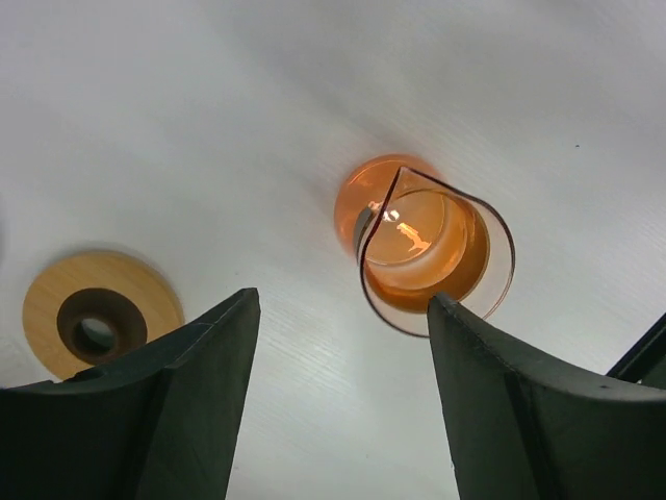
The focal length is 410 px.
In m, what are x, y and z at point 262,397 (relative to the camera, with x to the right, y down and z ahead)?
(-0.065, 0.126, 0.348)

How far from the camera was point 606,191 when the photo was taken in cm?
30.7

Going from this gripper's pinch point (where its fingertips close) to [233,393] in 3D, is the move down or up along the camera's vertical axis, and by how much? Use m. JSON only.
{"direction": "down", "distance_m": 0.022}

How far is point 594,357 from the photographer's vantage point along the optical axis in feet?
1.139

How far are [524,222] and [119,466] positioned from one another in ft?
1.019

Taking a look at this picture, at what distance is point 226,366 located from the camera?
0.366 feet

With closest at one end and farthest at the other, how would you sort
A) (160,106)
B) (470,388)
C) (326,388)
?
1. (470,388)
2. (160,106)
3. (326,388)

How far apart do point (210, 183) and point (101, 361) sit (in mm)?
165

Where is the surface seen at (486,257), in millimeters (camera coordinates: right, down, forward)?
(74, 4, 204)

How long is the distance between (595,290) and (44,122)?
1.430ft

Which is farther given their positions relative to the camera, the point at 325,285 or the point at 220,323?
the point at 325,285

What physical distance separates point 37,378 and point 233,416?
1.033ft

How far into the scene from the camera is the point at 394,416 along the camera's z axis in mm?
358

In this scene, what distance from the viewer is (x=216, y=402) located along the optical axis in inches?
4.09

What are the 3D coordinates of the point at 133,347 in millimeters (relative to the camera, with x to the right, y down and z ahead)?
(-159, 75, 313)

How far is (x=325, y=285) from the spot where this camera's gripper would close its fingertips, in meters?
0.173

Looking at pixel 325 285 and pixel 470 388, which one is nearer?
pixel 470 388

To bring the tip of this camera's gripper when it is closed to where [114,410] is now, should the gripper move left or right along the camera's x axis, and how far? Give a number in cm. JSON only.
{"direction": "left", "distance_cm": 3.3}

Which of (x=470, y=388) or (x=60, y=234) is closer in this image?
(x=470, y=388)

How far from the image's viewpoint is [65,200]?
0.970 ft

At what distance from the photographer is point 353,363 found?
13.44 inches

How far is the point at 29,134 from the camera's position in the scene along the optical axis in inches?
11.11

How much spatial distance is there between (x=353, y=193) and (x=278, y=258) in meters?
0.076

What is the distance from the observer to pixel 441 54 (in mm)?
277

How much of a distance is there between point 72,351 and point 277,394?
165 mm

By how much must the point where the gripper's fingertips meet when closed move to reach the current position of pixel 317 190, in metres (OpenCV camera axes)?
(-0.016, -0.064, 0.151)

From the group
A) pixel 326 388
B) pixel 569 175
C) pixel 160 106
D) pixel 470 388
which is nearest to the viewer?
pixel 470 388
